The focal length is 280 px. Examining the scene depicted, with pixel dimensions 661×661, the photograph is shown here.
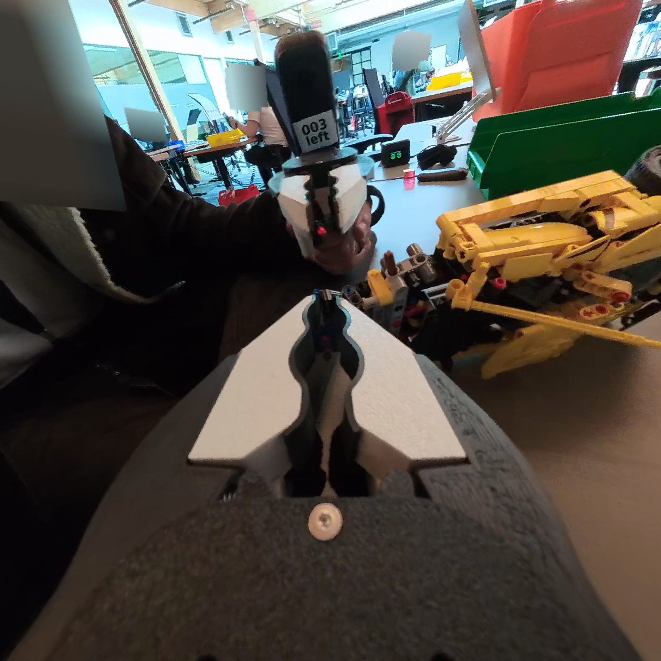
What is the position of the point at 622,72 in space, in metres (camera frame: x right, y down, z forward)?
(0.975, -0.860, 0.924)

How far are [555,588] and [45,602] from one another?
447 mm

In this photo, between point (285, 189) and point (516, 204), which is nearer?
point (516, 204)

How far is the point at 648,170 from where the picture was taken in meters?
0.16

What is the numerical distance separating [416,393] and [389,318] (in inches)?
3.34

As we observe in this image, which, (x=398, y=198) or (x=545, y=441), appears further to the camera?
(x=398, y=198)

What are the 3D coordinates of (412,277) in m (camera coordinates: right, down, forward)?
(0.046, -0.029, 0.154)

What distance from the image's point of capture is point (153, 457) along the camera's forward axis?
0.06 meters

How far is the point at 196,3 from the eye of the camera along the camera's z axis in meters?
4.87

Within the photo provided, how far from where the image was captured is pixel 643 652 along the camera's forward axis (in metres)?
0.11

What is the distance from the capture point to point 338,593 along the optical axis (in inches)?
1.64

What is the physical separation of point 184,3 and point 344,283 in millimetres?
7504

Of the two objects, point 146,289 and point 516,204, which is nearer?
point 516,204

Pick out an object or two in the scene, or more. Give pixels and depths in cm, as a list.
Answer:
- green bin (554, 143): 39.9 cm

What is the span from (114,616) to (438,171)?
760 millimetres

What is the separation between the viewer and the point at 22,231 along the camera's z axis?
28.8 cm

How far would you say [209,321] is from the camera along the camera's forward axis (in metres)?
0.42

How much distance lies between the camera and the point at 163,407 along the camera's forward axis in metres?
0.36
